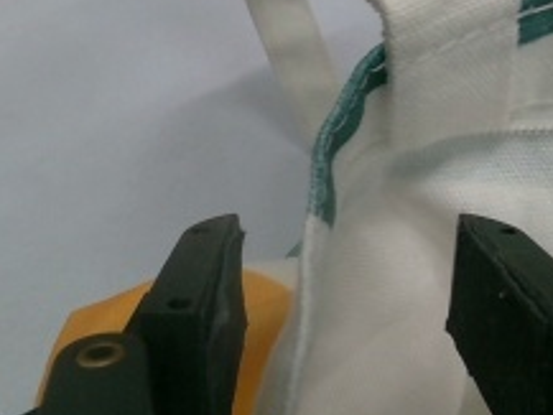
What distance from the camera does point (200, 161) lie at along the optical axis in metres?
0.240

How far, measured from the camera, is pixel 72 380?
0.065 m

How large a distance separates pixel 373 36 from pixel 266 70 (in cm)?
5.7

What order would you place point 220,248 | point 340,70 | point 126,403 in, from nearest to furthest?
point 126,403, point 220,248, point 340,70

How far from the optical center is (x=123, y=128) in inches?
9.63

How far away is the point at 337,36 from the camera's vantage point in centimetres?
27.1

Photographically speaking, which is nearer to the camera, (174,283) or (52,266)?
(174,283)

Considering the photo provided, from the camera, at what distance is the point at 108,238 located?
22.4 centimetres

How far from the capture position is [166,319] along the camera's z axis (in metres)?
0.072

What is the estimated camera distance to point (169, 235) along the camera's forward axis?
0.226 metres

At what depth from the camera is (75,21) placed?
266 mm

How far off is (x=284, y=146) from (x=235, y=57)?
52mm

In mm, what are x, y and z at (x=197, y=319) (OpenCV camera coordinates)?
(-10, 15, 72)

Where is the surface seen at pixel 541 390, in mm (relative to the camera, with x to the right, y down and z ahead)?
(34, 24, 69)

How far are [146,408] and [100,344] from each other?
15 millimetres

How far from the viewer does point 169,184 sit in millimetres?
235

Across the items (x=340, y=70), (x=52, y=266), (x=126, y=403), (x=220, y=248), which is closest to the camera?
(x=126, y=403)

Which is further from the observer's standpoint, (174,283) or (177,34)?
(177,34)

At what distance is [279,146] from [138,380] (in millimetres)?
188

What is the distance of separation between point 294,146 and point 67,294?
0.112 metres

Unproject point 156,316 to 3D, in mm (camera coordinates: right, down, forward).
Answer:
(-16, 14, 72)

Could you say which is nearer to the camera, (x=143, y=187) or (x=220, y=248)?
(x=220, y=248)

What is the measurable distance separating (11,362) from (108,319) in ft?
0.283
